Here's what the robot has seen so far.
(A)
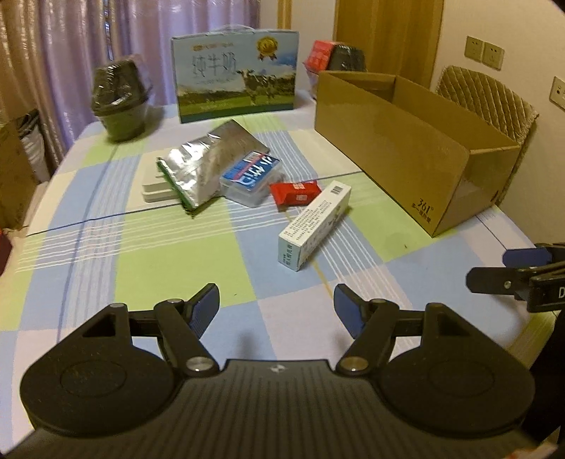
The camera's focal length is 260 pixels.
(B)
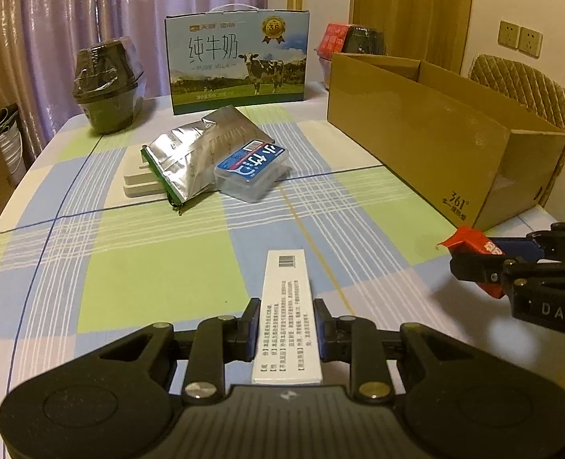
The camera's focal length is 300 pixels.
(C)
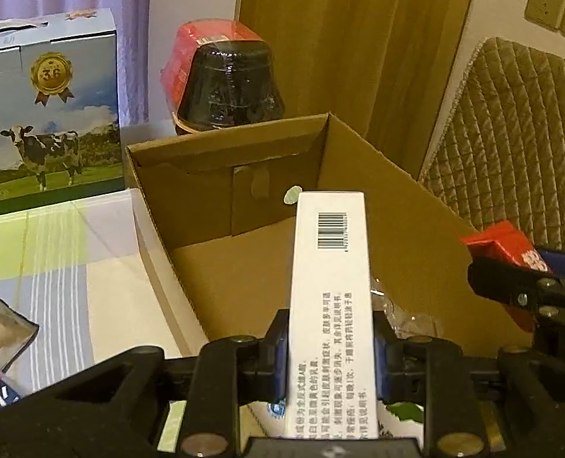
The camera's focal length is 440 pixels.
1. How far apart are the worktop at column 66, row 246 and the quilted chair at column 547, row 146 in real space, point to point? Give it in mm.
734 millimetres
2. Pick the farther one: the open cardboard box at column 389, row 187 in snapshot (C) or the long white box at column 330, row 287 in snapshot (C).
the open cardboard box
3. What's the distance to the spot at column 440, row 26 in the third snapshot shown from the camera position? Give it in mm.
784 millimetres
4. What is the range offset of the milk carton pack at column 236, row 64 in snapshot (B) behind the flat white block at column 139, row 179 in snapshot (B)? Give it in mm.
184 millimetres
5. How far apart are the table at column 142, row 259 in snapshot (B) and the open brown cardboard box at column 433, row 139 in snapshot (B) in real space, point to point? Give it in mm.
326 millimetres
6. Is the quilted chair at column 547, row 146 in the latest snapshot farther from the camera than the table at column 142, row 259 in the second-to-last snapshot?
yes
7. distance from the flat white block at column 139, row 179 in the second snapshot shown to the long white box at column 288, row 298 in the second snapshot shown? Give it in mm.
263 millimetres
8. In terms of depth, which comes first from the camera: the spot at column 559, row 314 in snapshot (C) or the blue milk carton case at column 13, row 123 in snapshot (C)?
the spot at column 559, row 314 in snapshot (C)
